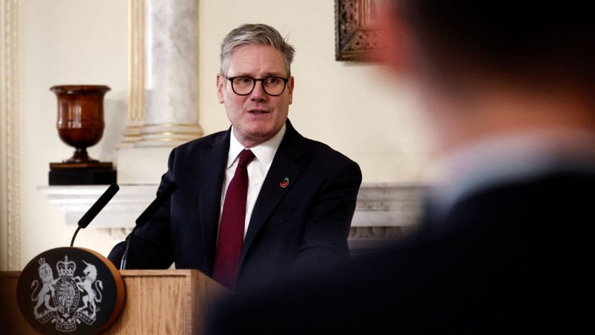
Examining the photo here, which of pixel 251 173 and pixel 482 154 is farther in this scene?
pixel 251 173

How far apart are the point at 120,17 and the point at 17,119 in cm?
104

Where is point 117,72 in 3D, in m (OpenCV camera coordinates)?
(-1.23, -0.65, 11.47)

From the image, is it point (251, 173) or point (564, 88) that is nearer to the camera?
point (564, 88)

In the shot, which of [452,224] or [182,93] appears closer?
[452,224]

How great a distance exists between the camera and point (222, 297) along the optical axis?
5.43 feet

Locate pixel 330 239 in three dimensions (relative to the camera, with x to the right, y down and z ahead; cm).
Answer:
(11, 23, 541)

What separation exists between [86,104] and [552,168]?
31.5ft

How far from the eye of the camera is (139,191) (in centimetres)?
1045

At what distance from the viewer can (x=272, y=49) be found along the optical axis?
5789 mm

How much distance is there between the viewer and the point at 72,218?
1098 cm

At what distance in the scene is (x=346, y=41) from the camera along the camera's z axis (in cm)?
1075

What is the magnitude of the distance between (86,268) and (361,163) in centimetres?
754

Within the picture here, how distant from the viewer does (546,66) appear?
1.18m

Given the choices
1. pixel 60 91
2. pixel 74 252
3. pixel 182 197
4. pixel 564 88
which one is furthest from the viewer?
pixel 60 91

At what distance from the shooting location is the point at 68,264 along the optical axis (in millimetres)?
3195

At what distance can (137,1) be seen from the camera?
37.0 ft

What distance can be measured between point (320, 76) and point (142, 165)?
131cm

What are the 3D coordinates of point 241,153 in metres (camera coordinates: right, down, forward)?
(-0.19, -0.05, 5.80)

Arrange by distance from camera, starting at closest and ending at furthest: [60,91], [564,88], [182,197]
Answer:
[564,88]
[182,197]
[60,91]

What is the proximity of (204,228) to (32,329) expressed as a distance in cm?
212

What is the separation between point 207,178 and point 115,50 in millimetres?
5928

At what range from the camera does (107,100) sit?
37.8ft
